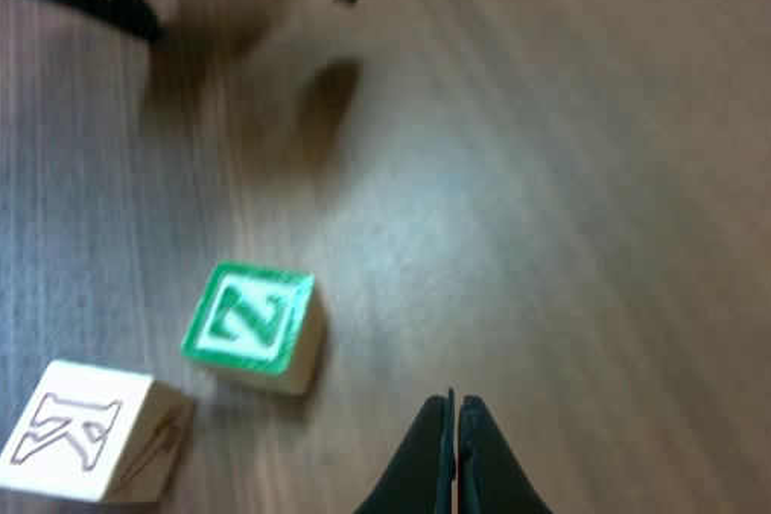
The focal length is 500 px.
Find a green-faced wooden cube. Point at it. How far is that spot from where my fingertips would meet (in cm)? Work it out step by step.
Where the fingertips would meet: at (455, 419), depth ≈ 9.5 cm
Green-faced wooden cube: at (253, 339), depth ≈ 13.7 cm
Forward = object depth − fingertip depth = 13.7 − 9.5 = 4.2 cm
Right of the fingertips ≈ -5.6 cm
Down from the fingertips ≈ -0.7 cm
Total distance = √(forward² + right² + down²) = √(4.2² + (-5.6)² + (-0.7)²) = 7.0 cm
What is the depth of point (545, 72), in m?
0.236
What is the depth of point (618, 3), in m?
0.266
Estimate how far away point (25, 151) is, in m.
0.192
